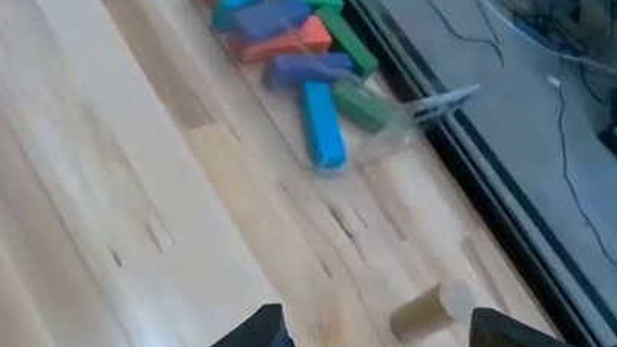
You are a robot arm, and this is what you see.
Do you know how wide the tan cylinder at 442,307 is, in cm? 2.8 cm
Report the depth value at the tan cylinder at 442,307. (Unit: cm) 33.3 cm
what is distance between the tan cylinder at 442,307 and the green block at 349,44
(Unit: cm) 27.5 cm
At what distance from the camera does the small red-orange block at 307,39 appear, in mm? 438 mm
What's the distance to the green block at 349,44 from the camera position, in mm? 473 mm
